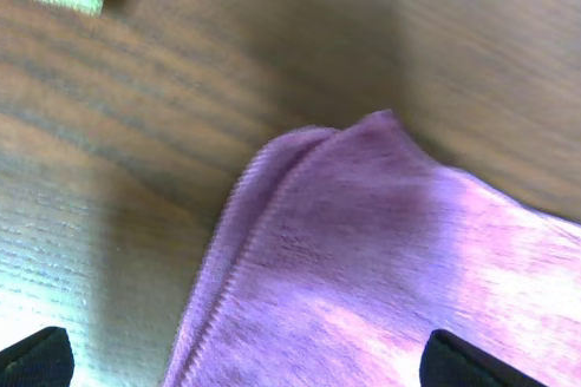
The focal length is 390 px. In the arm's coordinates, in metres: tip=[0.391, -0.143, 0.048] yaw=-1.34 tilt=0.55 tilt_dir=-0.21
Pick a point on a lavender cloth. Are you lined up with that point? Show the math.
Lavender cloth: at (372, 249)
Where the gripper would land: (203, 304)
Error right in the picture: about 0.071 m
Error up in the picture: about 0.021 m
Picture right, in the arm's axes = (cos(yaw), sin(yaw)) = (cos(-1.34), sin(-1.34)) = (0.229, -0.973)
Picture up, in the arm's axes = (-sin(yaw), cos(yaw)) = (0.973, 0.229)
Move = error right * picture right + error up * picture up = 0.071 * (0.229, -0.973) + 0.021 * (0.973, 0.229) = (0.037, -0.064) m
Goal = tip + move = (0.391, -0.143) + (0.037, -0.064) = (0.428, -0.207) m
Length of the move = sqrt(0.037^2 + (-0.064)^2) = 0.074 m
Lined up (within 0.02 m)? 0.074 >= 0.02, so no
